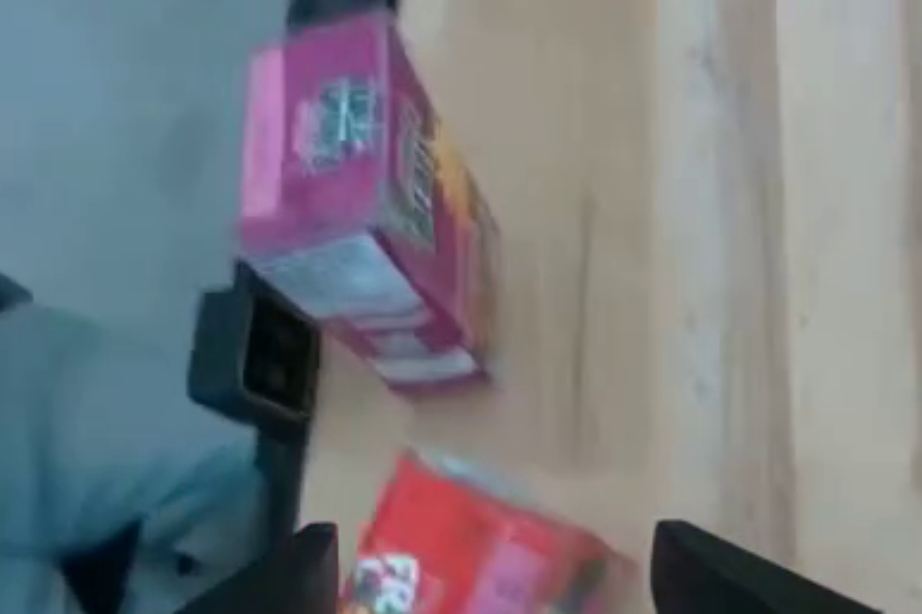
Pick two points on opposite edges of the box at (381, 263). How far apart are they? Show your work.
Physical size ~ 12.7 cm
Edge pixels: (274, 47), (443, 389)
Size in the image = sqrt((443 - 274)**2 + (389 - 47)**2) = 381 px
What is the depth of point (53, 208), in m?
1.606
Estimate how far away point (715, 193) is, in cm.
28.4
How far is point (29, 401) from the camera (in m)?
0.717
